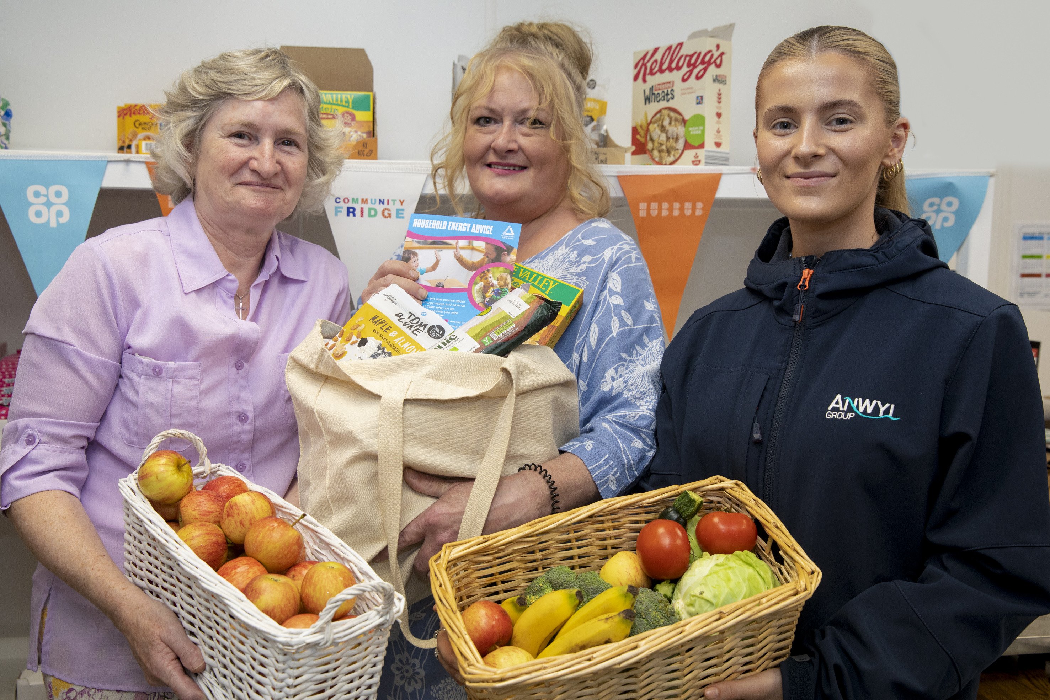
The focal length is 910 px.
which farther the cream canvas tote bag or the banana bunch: The cream canvas tote bag.
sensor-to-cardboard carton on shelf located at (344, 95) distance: 195.2 cm.
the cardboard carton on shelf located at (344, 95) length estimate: 26.8 cm.
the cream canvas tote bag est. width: 38.3 cm.
